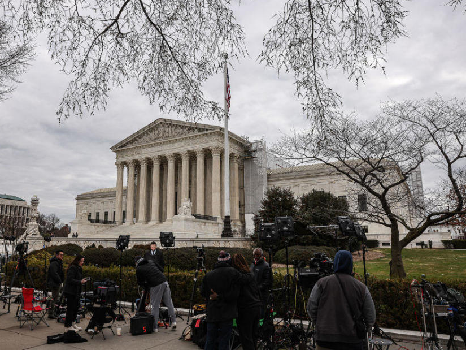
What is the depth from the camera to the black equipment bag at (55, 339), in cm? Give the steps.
Edge pixels: (46, 340), (64, 336)
Physical size parallel to the image plane ≈ 36.9 cm
Apparent size = sqrt((64 - 46)^2 + (340 - 336)^2) = 18 px
Focal length ≈ 340 px
Distance from the camera = focal length * physical size / apparent size = 340 * 36.9 / 18 = 697.0 cm
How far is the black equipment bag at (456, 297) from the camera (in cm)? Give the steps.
Edge pixels: (447, 292), (465, 302)
Physical size parallel to the image plane ≈ 36.5 cm
Apparent size = sqrt((465 - 447)^2 + (302 - 292)^2) = 21 px
Distance from the camera = focal length * physical size / apparent size = 340 * 36.5 / 21 = 591.0 cm
